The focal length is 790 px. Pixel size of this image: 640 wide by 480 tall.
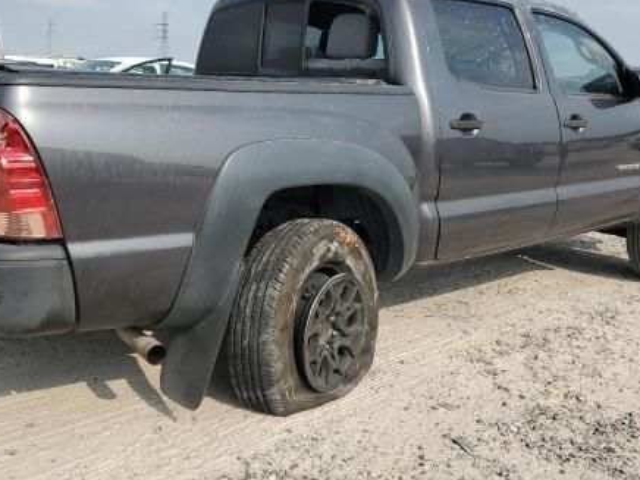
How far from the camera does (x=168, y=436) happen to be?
310 centimetres

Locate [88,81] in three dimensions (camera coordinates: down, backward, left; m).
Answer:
(-0.51, -2.53, 0.75)

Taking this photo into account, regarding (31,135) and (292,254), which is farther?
(292,254)

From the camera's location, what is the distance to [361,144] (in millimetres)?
3339

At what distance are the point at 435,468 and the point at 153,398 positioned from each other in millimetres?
1247

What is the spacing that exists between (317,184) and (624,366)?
6.59 ft

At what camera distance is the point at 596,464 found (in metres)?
3.05

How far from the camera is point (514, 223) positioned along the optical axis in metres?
4.32

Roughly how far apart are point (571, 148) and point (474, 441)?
82.5 inches

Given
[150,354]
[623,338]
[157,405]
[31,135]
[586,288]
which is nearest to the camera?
[31,135]

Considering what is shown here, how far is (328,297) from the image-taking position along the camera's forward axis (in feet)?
10.9

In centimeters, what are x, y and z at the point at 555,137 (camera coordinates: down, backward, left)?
(-57, -445, -130)

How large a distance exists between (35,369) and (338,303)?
58.1 inches

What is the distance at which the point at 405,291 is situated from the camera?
17.4 feet

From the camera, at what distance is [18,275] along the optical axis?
8.04ft

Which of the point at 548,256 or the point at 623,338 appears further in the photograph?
the point at 548,256

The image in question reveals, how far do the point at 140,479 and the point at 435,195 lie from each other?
6.16ft

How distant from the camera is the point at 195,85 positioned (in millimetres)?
2774

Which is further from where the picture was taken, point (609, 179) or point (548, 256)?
point (548, 256)

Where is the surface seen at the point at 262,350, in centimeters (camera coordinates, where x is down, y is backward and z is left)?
(43, -308, 23)

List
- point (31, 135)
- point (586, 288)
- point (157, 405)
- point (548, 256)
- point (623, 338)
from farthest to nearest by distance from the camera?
point (548, 256)
point (586, 288)
point (623, 338)
point (157, 405)
point (31, 135)

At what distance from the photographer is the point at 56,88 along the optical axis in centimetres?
244

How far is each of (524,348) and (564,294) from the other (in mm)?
1303
